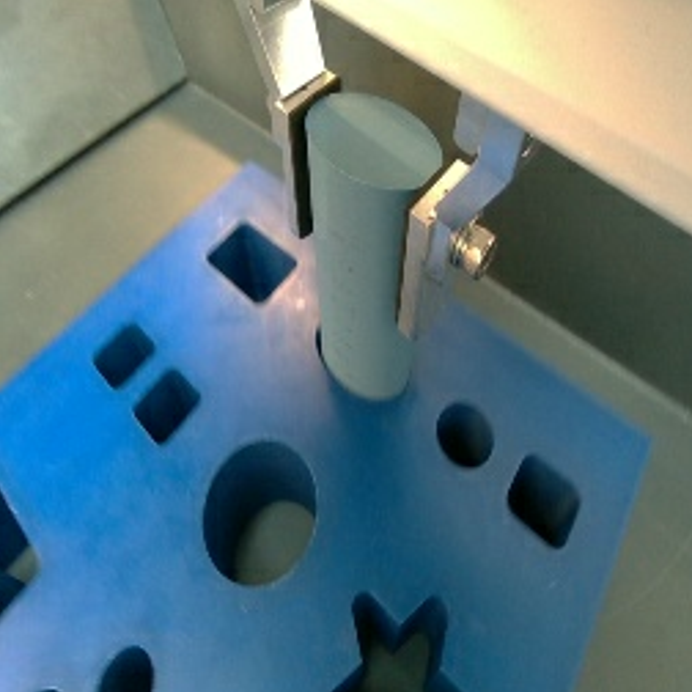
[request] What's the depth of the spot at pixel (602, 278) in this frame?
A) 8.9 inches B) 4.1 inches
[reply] A
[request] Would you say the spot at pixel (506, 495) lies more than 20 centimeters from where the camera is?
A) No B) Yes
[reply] A
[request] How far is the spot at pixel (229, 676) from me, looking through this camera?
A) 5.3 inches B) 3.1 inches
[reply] A
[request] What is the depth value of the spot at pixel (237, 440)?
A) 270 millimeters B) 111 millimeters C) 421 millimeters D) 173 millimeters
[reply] D
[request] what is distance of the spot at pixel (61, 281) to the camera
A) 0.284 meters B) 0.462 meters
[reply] A
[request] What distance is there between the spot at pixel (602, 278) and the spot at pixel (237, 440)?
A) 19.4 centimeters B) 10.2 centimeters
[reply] A
